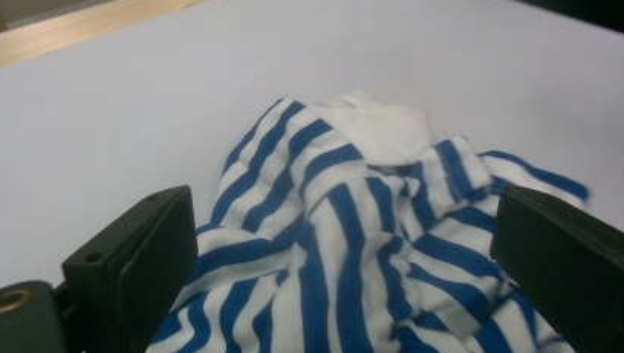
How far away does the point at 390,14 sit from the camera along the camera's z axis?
1.047ft

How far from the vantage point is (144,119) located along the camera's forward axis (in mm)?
208

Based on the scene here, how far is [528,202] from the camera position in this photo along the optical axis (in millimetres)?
78

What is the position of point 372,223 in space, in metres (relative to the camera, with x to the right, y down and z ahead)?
(0.022, 0.017, 0.121)

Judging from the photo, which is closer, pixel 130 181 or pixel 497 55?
pixel 130 181

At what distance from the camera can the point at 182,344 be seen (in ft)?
0.416

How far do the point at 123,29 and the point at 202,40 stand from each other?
6.9 cm

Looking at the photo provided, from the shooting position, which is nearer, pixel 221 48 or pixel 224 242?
pixel 224 242

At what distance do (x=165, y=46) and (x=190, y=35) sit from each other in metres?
0.023

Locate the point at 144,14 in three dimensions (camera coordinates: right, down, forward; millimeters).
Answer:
(-171, -166, 336)

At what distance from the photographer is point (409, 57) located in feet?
0.897

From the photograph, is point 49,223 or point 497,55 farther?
point 497,55

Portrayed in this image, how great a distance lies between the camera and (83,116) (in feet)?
0.678

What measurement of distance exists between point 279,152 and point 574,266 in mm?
121

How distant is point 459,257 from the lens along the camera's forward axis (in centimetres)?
13.3

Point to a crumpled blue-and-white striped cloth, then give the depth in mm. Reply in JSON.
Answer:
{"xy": [352, 196], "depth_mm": 125}

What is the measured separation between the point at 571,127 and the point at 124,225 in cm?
27.5

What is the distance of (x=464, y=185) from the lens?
143mm
